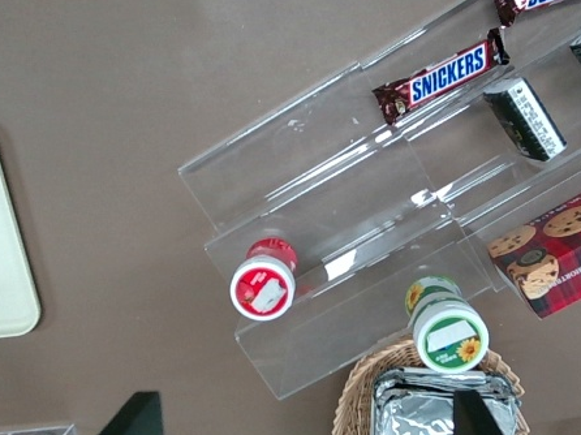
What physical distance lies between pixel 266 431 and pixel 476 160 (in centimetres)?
42.1

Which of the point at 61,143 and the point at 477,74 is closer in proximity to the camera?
the point at 477,74

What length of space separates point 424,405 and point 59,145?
0.488 m

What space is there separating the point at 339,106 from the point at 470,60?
0.477 feet

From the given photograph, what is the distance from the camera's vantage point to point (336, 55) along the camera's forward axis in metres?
0.546

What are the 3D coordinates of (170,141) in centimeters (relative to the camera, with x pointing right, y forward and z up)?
(-13.0, 58.1, 8.3)

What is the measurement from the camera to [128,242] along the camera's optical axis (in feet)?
2.011

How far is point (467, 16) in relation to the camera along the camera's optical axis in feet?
1.723

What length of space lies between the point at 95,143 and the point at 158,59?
11.5 centimetres

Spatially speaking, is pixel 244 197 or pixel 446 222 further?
pixel 244 197

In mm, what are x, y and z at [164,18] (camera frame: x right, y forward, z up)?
(-129, 555, 206)

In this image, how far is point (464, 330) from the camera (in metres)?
0.339

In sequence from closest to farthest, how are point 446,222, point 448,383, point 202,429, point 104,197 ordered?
point 446,222 → point 448,383 → point 104,197 → point 202,429

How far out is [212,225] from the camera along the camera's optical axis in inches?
23.52

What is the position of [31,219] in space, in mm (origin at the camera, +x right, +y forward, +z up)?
(-288, 618, -2)

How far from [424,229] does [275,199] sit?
0.168 meters

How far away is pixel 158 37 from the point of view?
55.9 cm

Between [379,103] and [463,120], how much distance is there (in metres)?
0.109

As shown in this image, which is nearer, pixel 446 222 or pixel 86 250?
pixel 446 222

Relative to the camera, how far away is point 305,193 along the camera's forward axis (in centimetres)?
57.6

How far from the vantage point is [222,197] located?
0.585 m

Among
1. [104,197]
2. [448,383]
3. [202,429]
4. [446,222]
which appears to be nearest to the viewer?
[446,222]

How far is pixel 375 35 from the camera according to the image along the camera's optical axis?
1.766 ft
